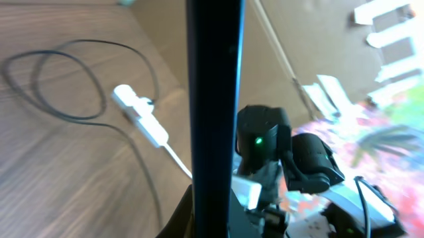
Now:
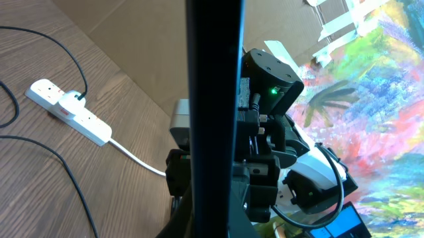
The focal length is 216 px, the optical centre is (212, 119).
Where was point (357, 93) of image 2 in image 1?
[417, 141]
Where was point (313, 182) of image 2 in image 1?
[354, 219]
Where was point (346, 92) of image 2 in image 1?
[404, 138]
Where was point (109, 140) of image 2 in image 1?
[163, 145]
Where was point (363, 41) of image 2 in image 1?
out of view
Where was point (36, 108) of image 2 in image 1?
[115, 108]
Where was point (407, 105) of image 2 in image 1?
out of view
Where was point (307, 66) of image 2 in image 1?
[361, 105]
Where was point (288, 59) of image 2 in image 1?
[341, 96]
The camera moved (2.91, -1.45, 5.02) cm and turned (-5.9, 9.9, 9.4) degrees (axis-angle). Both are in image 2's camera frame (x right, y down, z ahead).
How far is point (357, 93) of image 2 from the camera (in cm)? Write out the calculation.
Match in image 1: (417, 141)
Lens distortion: small
Without the rotation = (417, 141) rotated by (5.9, -9.9, -9.4) degrees = (355, 91)
Disparity in x = 355 - 357 = -2 px, too small to triangulate
Depth by eye ~ 101.5 cm
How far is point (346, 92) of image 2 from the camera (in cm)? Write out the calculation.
Match in image 1: (404, 138)
Lens distortion: small
Without the rotation = (404, 138) rotated by (5.9, -9.9, -9.4) degrees = (345, 90)
Disparity in y = 90 - 92 = -2 px, too small to triangulate
Depth by eye ~ 101.0 cm
